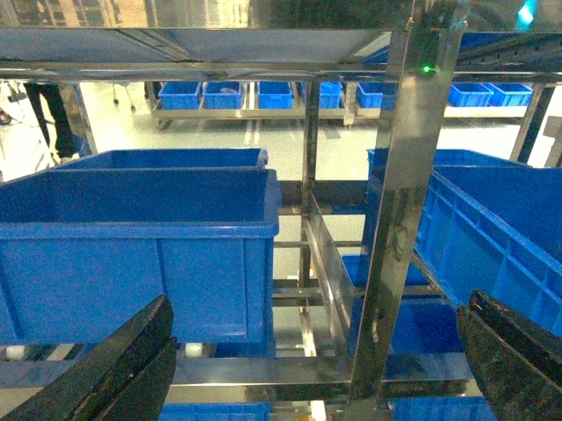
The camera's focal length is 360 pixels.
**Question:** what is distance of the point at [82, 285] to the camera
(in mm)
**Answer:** Roughly 437 mm.

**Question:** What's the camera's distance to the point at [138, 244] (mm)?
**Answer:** Depth: 406 mm.

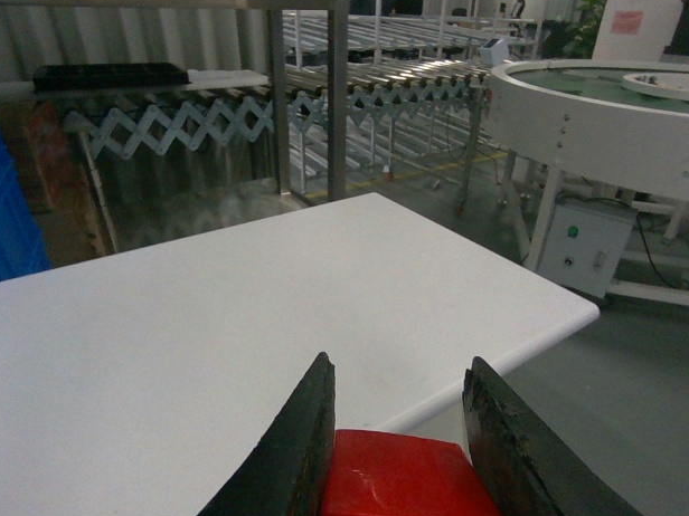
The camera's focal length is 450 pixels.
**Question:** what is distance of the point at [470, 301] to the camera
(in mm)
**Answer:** Roughly 592 mm.

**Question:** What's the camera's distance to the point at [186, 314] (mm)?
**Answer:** Depth: 563 mm.

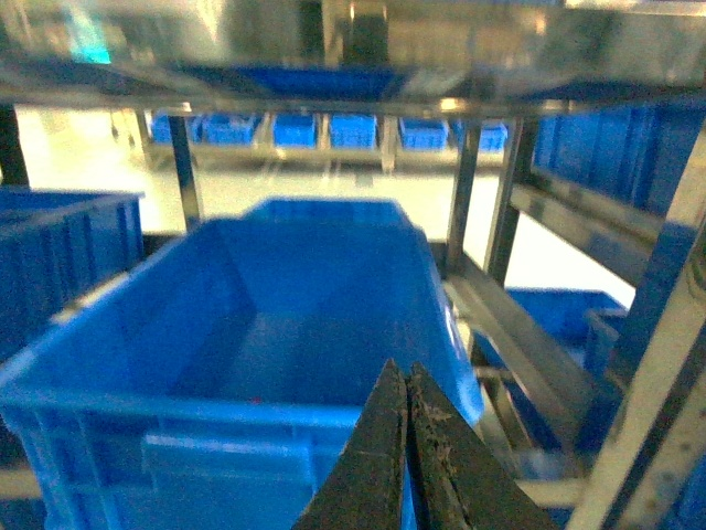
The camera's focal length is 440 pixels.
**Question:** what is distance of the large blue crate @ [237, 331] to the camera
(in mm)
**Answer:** Roughly 669 mm.

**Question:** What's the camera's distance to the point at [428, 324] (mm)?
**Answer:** Depth: 464 mm.

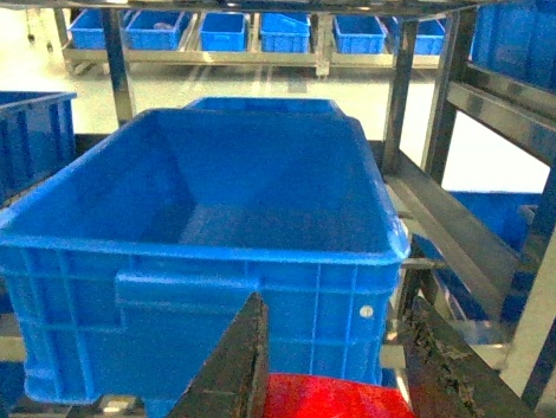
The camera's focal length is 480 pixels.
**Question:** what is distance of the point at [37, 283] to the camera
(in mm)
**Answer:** Roughly 359 mm.

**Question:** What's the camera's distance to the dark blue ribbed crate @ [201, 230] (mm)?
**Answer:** Depth: 721 mm.

